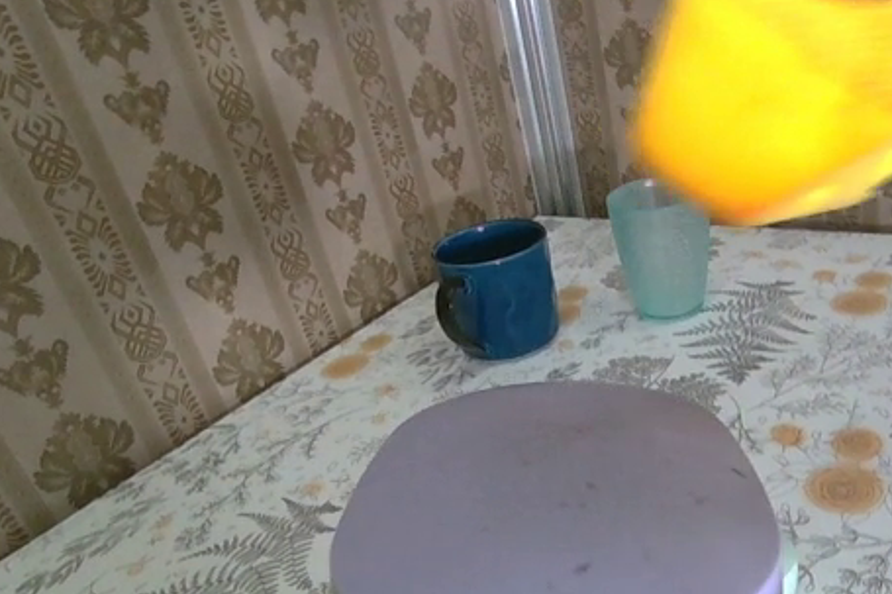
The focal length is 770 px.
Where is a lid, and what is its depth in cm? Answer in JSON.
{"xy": [553, 563], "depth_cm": 5.7}
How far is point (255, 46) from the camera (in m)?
0.594
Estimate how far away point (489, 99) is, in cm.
81.9
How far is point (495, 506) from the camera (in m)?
0.064
